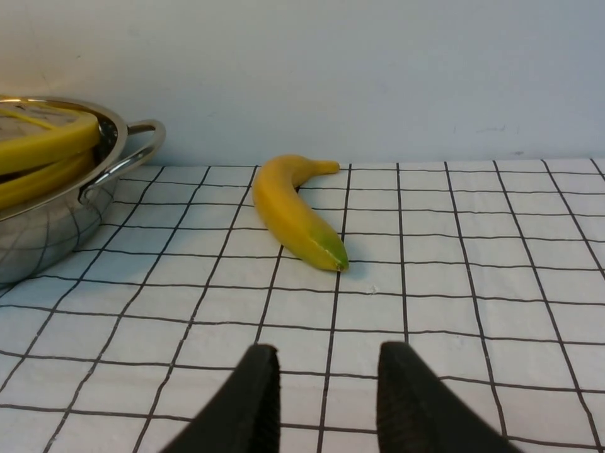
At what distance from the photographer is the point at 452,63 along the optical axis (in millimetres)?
520

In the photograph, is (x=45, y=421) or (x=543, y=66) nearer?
(x=45, y=421)

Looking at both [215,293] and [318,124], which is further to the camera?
[318,124]

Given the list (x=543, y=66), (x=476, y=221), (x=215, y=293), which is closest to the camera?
(x=215, y=293)

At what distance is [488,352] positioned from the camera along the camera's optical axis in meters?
0.33

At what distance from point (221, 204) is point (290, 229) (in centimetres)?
11.8

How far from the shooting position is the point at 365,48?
0.52m

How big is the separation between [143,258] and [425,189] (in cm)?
25.5

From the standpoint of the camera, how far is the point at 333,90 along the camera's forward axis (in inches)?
21.38

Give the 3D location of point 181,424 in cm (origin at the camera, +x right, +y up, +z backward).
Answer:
(-6.3, -10.3, -29.8)

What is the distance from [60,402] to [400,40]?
1.295ft

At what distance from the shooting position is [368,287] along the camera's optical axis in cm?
39.3

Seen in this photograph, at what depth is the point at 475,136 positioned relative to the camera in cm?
56.0

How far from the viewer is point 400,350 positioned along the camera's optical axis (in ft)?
0.36

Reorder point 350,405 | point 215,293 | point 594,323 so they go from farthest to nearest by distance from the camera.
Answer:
point 215,293, point 594,323, point 350,405

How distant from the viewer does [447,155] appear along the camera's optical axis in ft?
1.88

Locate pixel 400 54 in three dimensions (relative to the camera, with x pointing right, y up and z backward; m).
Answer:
(0.088, 0.155, -0.518)

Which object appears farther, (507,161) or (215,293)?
(507,161)

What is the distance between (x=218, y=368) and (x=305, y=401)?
0.06 meters

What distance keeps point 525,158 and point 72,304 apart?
0.44 metres

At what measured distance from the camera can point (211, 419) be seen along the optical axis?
85mm

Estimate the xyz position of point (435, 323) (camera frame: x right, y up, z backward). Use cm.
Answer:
(8.4, -6.1, -35.7)

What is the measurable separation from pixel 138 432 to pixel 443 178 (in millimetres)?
362
